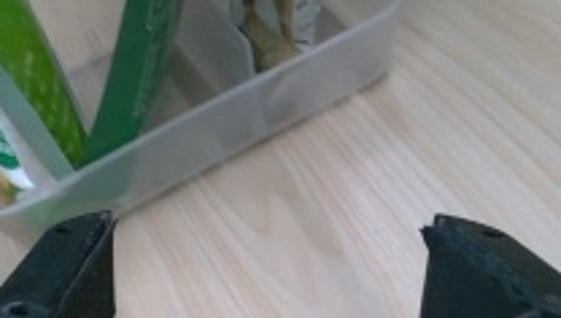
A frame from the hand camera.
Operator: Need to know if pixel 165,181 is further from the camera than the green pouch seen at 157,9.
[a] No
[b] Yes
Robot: b
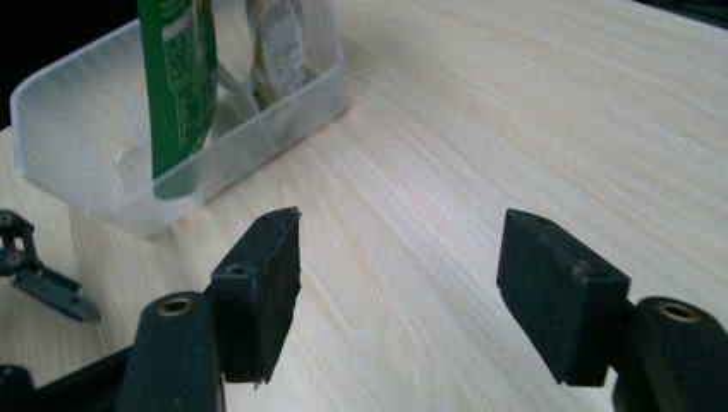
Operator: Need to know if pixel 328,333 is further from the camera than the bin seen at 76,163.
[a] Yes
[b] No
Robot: b
